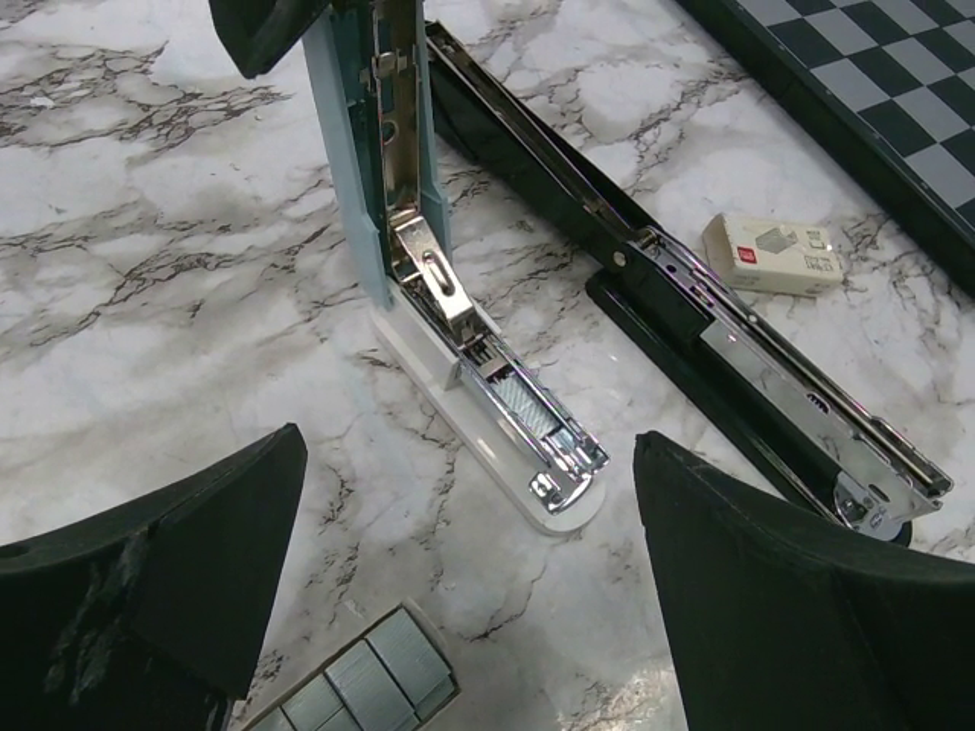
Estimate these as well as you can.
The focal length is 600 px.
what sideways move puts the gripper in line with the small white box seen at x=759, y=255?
About 121 mm to the right.

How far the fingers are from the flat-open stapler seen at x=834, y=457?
142 mm from the fingertips.

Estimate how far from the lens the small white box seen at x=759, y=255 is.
Somewhere near 254 mm.

